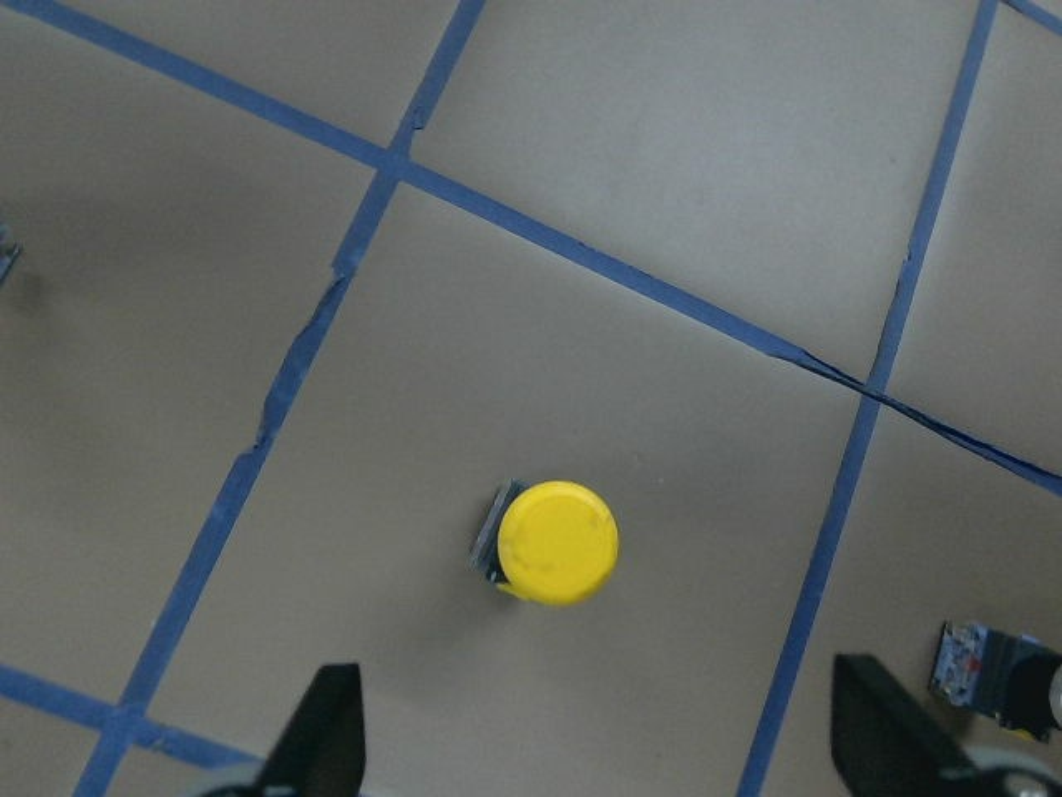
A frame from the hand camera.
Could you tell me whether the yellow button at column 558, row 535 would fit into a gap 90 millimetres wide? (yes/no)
Yes.

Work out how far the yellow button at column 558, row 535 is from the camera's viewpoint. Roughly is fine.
24 centimetres.

